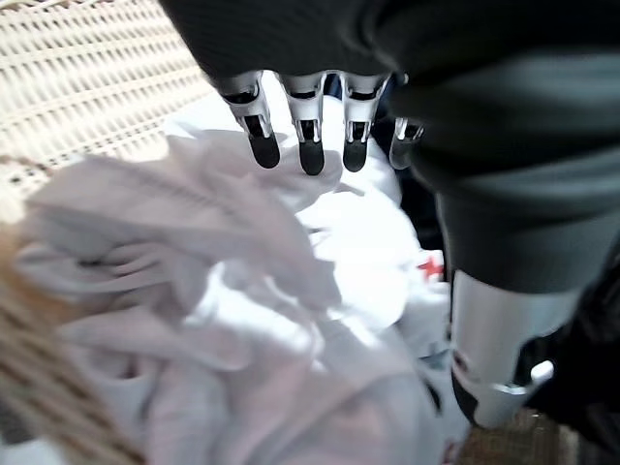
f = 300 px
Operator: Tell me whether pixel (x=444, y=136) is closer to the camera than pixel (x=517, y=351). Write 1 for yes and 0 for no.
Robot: 1
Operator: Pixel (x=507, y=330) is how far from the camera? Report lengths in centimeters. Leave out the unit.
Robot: 8.4
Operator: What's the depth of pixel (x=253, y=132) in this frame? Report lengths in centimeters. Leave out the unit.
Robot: 14.4
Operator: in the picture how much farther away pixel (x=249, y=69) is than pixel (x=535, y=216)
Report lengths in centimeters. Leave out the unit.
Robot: 2.5
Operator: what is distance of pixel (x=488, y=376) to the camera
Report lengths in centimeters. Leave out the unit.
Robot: 10.2
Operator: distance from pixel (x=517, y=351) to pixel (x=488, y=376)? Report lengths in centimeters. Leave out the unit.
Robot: 1.8
